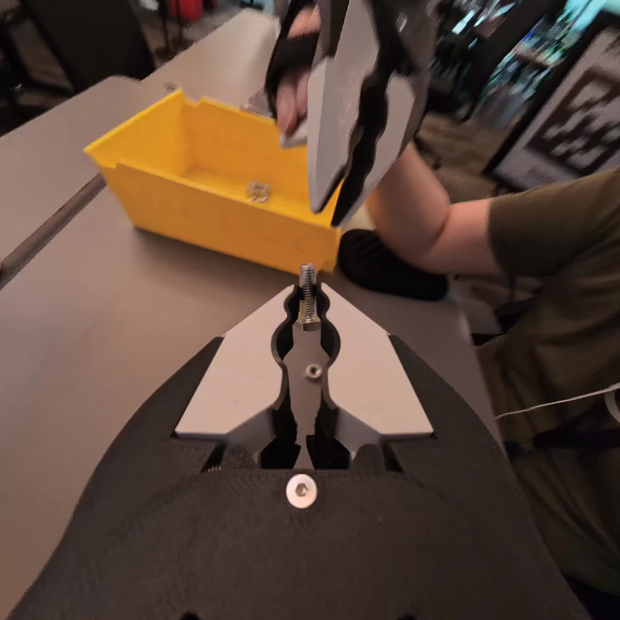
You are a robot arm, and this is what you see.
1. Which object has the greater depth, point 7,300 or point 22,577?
Point 7,300
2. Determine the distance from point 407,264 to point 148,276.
370 millimetres
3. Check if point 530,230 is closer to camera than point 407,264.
Yes
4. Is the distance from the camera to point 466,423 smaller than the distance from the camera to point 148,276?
Yes
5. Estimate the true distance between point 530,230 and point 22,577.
552 millimetres
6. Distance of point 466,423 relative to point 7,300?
410 millimetres
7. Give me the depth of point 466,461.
58 millimetres
